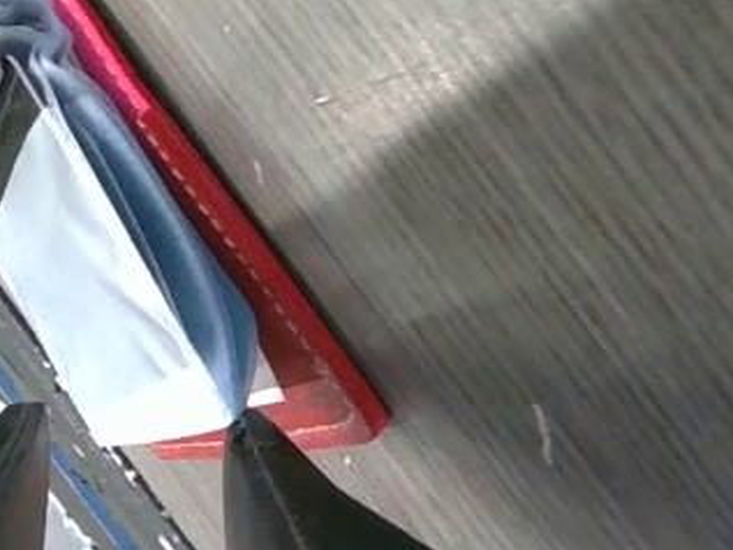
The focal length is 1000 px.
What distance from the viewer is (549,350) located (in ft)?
0.377

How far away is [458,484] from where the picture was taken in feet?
0.481

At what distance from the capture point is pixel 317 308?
0.145 m

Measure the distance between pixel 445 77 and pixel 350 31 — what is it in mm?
12

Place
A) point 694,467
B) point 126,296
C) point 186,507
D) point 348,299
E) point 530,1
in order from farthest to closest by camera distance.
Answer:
point 186,507, point 126,296, point 348,299, point 694,467, point 530,1

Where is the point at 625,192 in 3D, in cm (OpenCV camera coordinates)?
(2.2, -0.7, 9.4)

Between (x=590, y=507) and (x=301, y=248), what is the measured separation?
0.159 ft

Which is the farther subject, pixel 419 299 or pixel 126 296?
pixel 126 296

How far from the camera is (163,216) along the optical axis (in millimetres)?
141

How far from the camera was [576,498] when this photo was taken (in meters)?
0.128

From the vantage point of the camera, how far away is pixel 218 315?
143 mm

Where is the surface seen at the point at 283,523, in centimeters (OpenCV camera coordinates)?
(-0.8, 2.4, 9.6)

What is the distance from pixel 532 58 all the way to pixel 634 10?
0.44 inches

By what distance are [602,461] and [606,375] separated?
14 millimetres

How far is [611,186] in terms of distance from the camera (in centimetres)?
9.5

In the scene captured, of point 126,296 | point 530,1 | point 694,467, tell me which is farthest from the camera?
point 126,296

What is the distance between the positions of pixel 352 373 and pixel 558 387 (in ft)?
0.127

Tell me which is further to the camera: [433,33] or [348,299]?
[348,299]

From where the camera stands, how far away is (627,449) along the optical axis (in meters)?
0.115

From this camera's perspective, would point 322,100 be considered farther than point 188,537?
No

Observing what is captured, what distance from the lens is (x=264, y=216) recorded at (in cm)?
14.0

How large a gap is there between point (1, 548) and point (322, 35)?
0.207 feet

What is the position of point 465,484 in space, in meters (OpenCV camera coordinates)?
(0.013, 0.029, 0.145)
